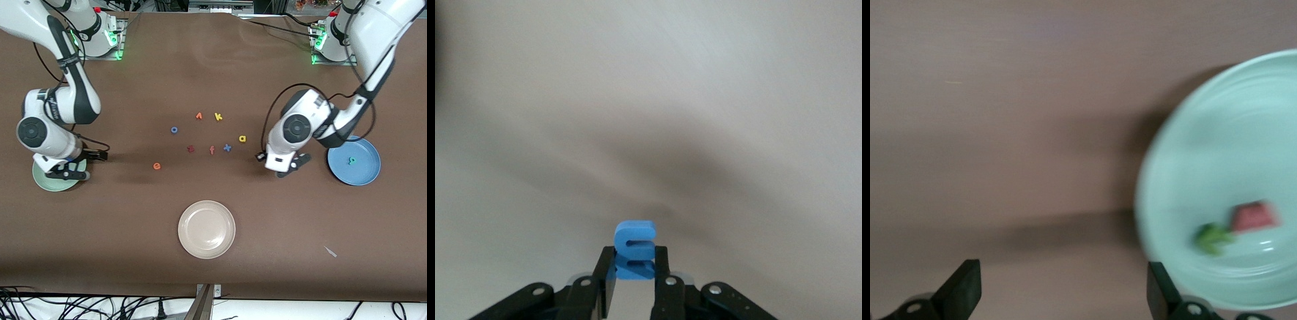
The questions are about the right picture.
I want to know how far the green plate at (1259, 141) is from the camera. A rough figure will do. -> 21 cm or so.
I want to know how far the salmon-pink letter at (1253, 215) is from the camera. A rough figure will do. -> 23 cm or so.
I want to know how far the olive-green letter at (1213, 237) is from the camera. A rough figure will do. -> 23 cm or so.
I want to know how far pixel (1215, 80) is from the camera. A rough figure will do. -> 18 cm or so.
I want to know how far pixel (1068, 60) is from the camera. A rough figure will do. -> 20 cm or so.
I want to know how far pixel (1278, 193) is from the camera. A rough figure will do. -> 23 cm or so.
